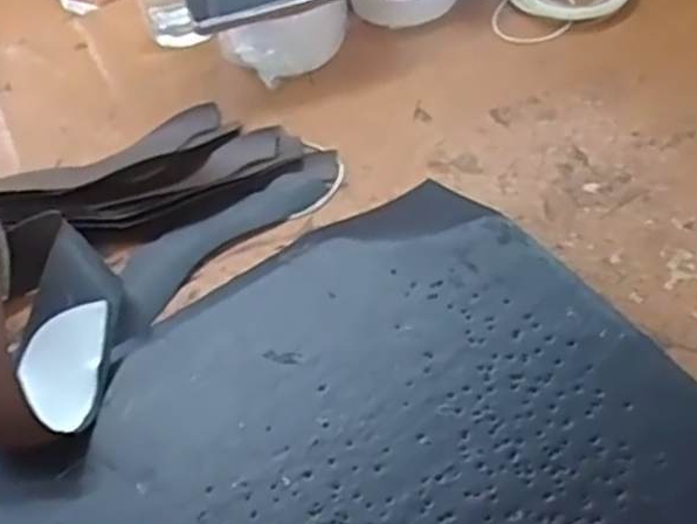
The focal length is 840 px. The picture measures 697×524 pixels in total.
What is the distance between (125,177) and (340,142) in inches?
6.39

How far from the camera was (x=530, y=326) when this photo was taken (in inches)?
19.12

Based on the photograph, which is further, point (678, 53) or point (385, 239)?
point (678, 53)

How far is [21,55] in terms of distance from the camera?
753 mm

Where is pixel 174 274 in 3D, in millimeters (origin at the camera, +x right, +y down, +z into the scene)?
(-115, 9, 555)

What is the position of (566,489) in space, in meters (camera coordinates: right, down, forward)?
(0.110, 0.115, 0.420)

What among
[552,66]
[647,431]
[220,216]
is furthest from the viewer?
[552,66]

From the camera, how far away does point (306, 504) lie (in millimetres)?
431

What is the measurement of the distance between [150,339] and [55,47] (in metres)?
0.37

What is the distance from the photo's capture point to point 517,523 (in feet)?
1.35

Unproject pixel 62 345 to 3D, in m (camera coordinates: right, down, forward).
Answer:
(-0.170, 0.050, 0.496)

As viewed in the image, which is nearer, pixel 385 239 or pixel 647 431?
pixel 647 431

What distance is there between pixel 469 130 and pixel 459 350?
0.686ft

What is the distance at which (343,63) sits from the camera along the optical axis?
0.69m

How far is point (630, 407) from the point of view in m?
0.45

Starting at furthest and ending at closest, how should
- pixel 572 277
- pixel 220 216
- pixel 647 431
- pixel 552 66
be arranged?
pixel 552 66, pixel 220 216, pixel 572 277, pixel 647 431

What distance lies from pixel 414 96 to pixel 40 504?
0.39m

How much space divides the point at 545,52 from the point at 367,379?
0.34 meters

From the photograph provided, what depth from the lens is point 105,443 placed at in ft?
1.55

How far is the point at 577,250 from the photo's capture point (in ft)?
1.79

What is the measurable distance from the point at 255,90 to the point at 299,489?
14.15 inches

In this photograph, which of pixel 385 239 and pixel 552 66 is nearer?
pixel 385 239

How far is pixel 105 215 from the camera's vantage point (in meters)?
0.59
